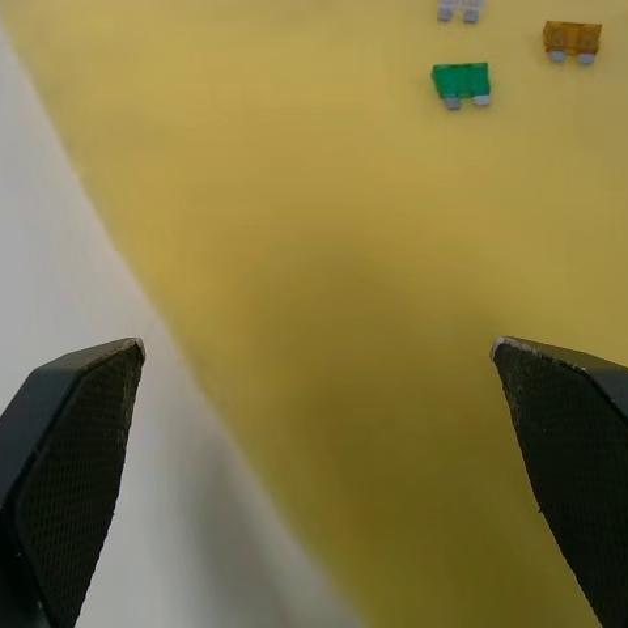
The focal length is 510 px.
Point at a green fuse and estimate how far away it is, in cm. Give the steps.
Position in the image: (461, 81)
Opposite edges: (435, 87), (490, 85)
Apparent size = √((490 - 435)² + (87 - 85)²) = 55 px
Physical size ≈ 1.9 cm
Depth = focal length · physical size / apparent size = 510 · 1.9 / 55 = 17.6 cm
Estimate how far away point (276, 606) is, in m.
0.107
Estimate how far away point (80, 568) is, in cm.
7.0
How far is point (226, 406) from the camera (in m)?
0.130
